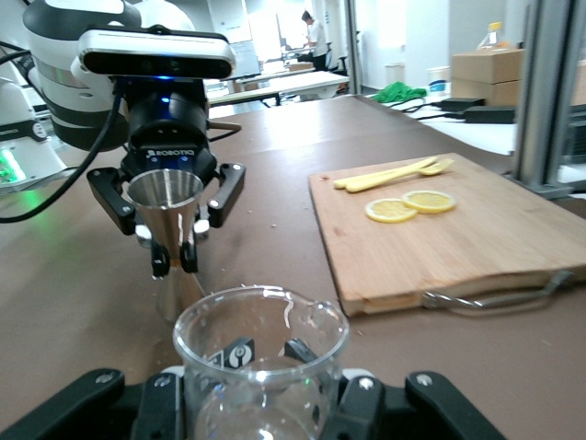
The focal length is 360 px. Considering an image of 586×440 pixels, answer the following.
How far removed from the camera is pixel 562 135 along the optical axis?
0.402 metres

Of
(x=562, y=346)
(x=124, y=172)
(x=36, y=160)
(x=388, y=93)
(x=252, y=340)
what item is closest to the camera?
(x=252, y=340)

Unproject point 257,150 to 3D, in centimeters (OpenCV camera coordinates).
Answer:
(-8.7, -16.9, 87.0)

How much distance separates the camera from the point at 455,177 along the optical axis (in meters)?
0.475

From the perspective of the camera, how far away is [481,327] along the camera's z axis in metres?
0.253

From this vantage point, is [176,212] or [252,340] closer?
[252,340]

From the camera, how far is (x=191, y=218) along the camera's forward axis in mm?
253

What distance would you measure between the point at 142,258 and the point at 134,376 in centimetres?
20.0

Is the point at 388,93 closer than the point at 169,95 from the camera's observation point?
No

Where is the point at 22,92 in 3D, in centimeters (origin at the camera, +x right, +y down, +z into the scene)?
(-65.4, -30.8, 86.0)

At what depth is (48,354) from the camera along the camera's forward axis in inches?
11.75

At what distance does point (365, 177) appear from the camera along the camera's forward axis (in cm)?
50.7

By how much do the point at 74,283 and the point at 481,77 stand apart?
102.2cm

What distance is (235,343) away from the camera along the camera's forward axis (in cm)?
14.4

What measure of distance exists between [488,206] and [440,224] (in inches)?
2.67

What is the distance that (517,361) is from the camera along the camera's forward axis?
22.3cm

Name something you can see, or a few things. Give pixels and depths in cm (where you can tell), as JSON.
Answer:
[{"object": "jigger", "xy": [167, 214], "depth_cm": 23.6}, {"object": "glass cup", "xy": [260, 358]}]

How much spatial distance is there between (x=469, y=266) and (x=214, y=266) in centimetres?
25.3
